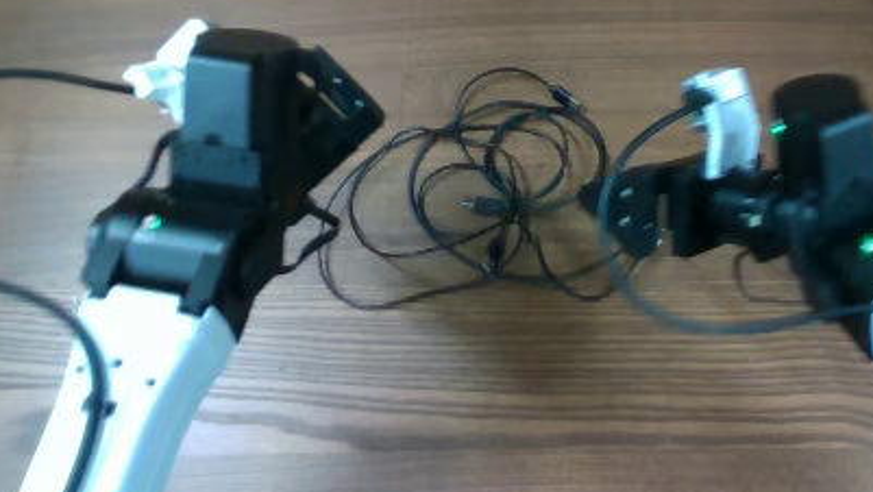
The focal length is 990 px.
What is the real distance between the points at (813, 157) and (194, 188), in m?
0.370
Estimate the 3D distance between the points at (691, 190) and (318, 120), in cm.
25.8
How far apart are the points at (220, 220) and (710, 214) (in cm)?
35.2
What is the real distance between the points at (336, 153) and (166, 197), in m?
0.168
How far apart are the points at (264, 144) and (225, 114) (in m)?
0.033
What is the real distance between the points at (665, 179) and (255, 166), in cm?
29.4
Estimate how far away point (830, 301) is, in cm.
59.8
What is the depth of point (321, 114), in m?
0.657
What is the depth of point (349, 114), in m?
0.678
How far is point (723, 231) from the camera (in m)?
0.710
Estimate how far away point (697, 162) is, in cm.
71.5
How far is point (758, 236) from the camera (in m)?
0.690
